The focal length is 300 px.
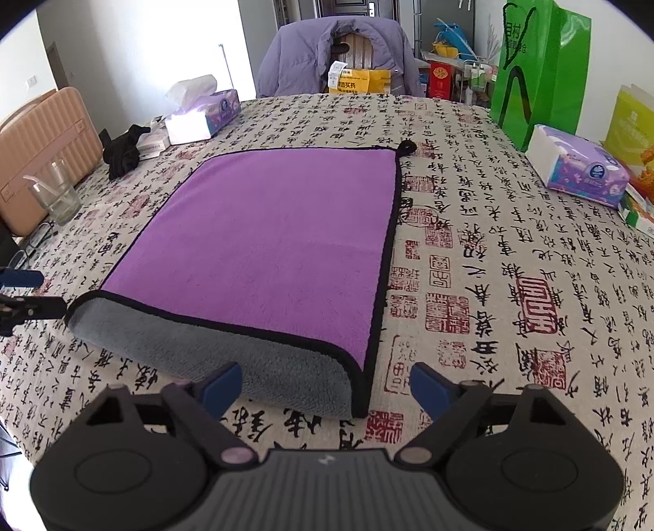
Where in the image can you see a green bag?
(540, 65)

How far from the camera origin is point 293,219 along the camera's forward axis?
0.292m

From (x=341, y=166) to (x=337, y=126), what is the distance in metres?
0.150

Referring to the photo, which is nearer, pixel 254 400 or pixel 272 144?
pixel 254 400

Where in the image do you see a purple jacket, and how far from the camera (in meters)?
(294,58), 0.805 meters

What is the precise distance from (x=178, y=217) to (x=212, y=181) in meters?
0.074

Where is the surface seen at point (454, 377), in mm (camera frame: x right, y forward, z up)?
(84, 185, -55)

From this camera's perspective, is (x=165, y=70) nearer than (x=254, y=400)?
No

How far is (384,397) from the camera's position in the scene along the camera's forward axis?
184mm

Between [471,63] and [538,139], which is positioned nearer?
[538,139]

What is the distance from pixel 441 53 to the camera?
168.6 cm

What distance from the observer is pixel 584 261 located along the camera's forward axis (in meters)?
0.231

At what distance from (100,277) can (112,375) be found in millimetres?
145

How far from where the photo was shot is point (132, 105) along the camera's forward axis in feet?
8.210

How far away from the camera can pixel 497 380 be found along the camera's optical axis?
0.588ft

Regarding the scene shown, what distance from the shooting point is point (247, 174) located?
0.359 m

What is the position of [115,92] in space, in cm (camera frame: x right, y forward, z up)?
(-253.0, 233.8, 241.3)

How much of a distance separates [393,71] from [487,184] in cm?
66.5

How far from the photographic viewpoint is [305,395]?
0.579ft
